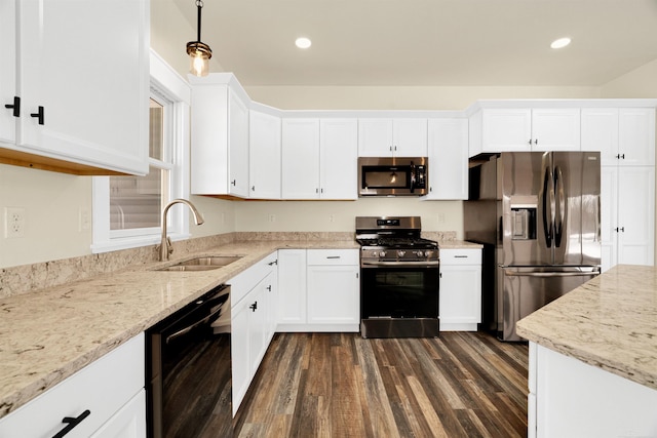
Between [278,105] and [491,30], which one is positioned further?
[278,105]

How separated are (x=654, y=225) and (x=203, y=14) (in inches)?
184

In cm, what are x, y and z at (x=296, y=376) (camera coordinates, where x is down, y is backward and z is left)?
(115, -219, 24)

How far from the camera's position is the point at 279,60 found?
300cm

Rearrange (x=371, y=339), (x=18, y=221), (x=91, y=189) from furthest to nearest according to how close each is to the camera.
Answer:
(x=371, y=339) → (x=91, y=189) → (x=18, y=221)

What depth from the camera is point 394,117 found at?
10.7 ft

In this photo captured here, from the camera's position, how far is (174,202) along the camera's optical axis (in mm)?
1882

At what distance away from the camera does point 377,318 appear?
2896mm

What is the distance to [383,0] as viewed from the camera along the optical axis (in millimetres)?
2195

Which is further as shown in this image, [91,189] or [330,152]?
[330,152]

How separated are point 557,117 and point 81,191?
397cm

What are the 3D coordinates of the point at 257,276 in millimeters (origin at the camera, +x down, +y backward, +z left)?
(416, -2168, 516)

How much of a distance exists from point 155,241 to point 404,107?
3.05 meters

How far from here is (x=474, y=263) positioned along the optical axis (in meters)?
3.01

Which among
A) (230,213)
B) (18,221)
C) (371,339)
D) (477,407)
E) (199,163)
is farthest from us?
(230,213)

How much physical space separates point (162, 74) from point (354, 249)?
210 cm

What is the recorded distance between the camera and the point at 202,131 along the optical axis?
7.93 ft

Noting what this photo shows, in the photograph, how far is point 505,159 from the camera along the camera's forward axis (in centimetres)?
277

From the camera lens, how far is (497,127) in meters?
3.06

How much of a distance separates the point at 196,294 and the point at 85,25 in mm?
980

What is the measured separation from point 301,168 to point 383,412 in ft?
7.72

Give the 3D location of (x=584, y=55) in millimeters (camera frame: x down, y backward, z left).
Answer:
(-1621, -2975, -2543)

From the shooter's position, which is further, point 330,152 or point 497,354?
point 330,152
